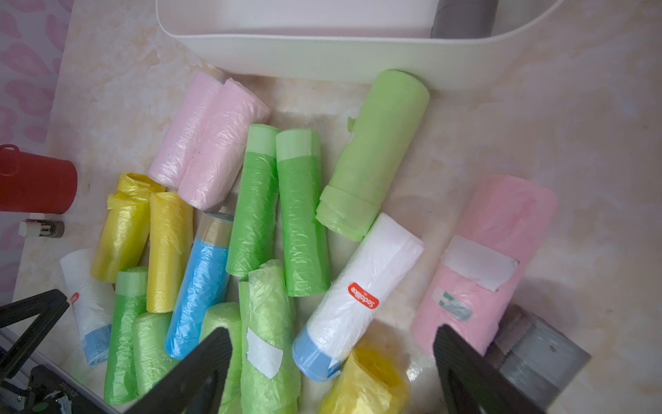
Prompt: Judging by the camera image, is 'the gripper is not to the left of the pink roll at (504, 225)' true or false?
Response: False

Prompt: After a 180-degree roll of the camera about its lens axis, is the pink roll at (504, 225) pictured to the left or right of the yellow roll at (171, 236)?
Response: Left

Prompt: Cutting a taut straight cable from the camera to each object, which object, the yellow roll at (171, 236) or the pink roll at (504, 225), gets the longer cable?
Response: The yellow roll

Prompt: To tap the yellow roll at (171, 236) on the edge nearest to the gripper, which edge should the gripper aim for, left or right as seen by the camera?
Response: Right

